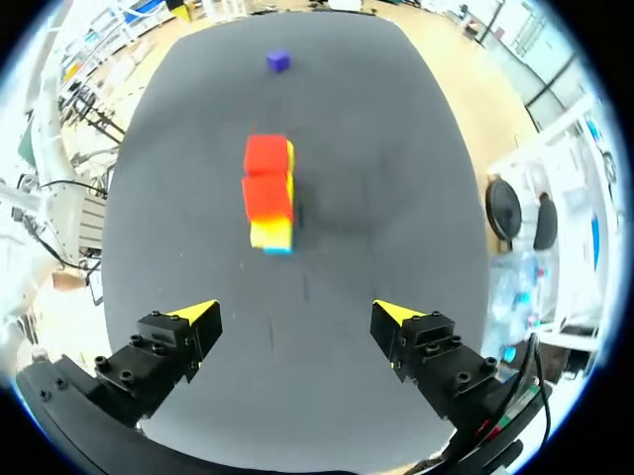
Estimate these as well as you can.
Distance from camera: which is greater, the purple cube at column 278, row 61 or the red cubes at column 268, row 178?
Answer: purple cube
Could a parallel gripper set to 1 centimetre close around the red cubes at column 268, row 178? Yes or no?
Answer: No.
